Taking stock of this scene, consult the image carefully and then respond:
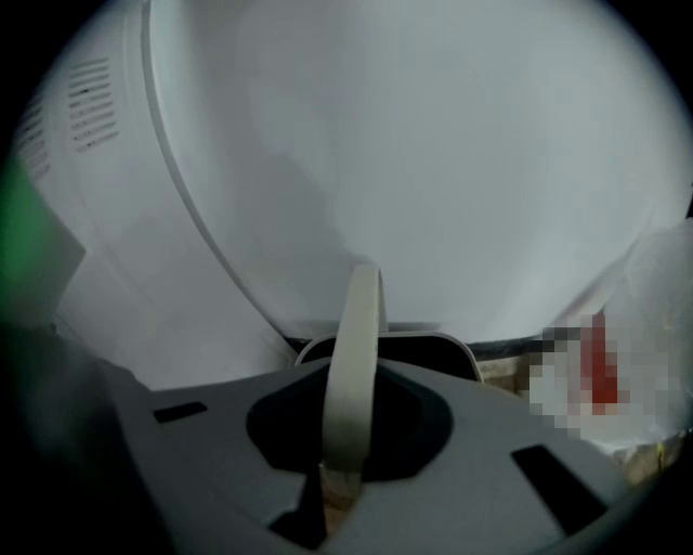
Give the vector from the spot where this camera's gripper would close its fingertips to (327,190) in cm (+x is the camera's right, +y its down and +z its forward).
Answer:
(-1.2, -12.9, 2.6)

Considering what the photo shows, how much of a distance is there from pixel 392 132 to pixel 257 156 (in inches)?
4.56

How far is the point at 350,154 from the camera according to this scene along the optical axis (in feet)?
0.361

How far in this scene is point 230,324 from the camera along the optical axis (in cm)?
22.6

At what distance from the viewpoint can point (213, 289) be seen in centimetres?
20.1

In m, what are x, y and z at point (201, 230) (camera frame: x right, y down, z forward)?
(-0.206, -0.066, 0.180)

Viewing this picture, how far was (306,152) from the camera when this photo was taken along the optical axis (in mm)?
112

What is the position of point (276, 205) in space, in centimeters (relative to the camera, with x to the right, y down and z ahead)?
(-7.2, -7.1, 14.8)

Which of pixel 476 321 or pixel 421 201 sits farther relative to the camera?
pixel 476 321

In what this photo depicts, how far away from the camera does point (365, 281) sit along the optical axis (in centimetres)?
11.9

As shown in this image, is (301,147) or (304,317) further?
(304,317)

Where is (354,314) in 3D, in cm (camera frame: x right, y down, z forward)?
(0.4, 2.4, 10.2)

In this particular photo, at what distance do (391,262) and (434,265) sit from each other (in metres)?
0.048

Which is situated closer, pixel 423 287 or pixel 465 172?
pixel 465 172

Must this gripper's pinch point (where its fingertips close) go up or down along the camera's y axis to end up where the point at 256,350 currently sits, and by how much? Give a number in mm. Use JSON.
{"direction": "down", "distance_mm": 88}

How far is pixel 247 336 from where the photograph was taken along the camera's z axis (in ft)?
0.847

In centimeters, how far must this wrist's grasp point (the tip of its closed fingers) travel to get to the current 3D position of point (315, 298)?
13.9

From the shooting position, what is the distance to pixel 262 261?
20.3 cm

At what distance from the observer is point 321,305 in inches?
9.68

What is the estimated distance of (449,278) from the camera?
0.174 m

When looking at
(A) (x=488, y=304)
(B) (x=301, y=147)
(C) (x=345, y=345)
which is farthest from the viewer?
(A) (x=488, y=304)

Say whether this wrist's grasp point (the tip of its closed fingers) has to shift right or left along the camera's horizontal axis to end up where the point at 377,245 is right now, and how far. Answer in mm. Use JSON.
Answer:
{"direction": "right", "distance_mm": 36}

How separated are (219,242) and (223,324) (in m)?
0.125

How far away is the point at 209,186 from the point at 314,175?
12.9 centimetres

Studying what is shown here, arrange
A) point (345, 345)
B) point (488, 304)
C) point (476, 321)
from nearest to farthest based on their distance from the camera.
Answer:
1. point (345, 345)
2. point (488, 304)
3. point (476, 321)

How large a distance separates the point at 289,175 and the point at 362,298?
122 mm

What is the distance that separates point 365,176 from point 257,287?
226 millimetres
